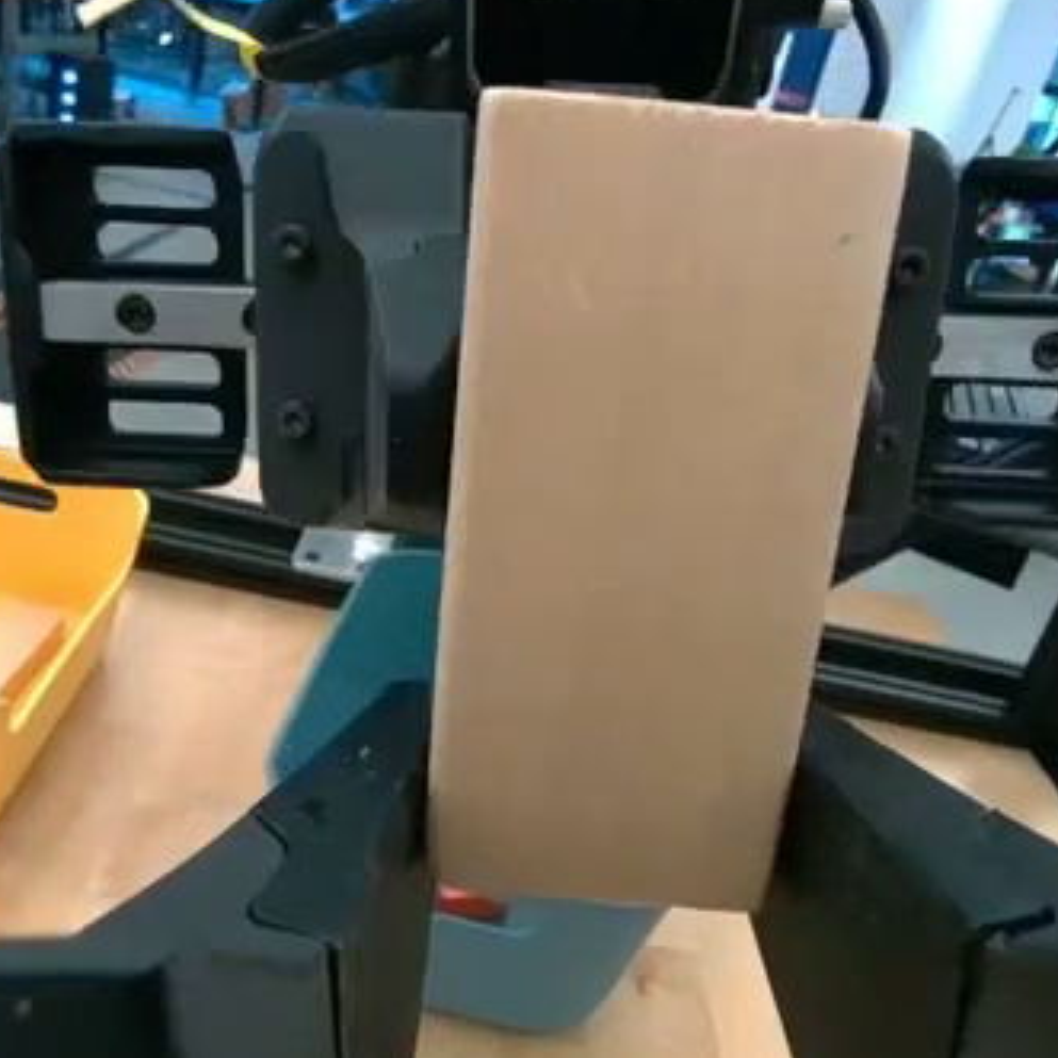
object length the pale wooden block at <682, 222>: 0.063 m.
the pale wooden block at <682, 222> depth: 0.073 m.
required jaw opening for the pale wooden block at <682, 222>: 0.030 m.
